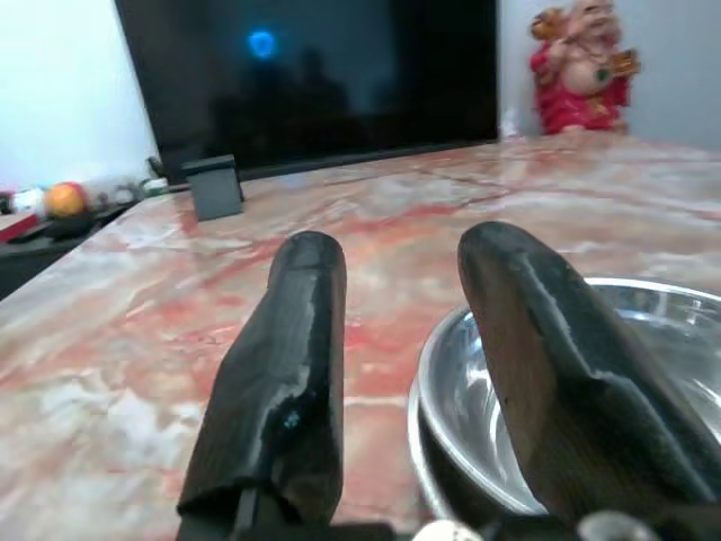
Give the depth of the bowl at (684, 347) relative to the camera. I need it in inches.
7.7 in.
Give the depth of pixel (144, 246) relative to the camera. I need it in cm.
56.6 cm.
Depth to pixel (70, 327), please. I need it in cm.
38.1 cm.
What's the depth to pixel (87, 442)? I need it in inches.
9.7 in.
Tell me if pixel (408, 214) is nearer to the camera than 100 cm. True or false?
True.
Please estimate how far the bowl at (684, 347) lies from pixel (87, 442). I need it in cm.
30.1 cm.
